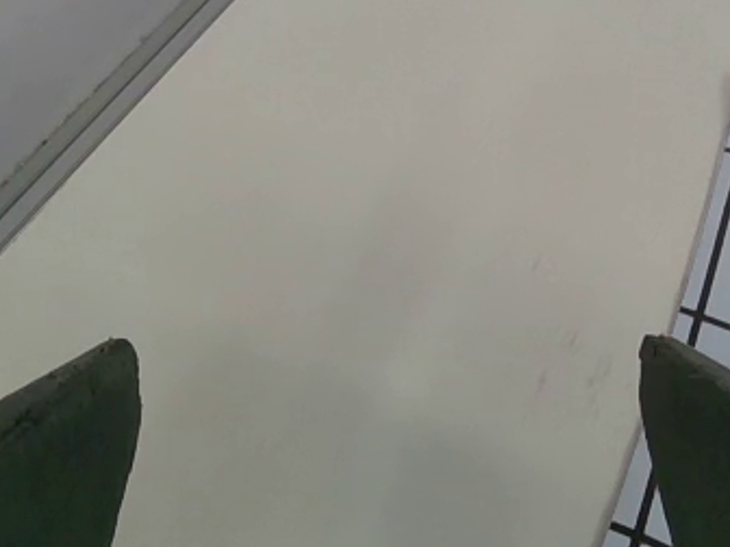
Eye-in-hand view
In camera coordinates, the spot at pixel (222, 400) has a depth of 28 cm.
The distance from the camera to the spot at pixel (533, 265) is 30 cm.
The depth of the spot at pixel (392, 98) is 36 cm.
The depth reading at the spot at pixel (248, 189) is 33 cm.
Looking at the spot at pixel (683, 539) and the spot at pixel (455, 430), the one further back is the spot at pixel (455, 430).
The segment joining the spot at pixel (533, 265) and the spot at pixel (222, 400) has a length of 12 cm.
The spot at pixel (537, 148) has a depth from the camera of 34 cm.
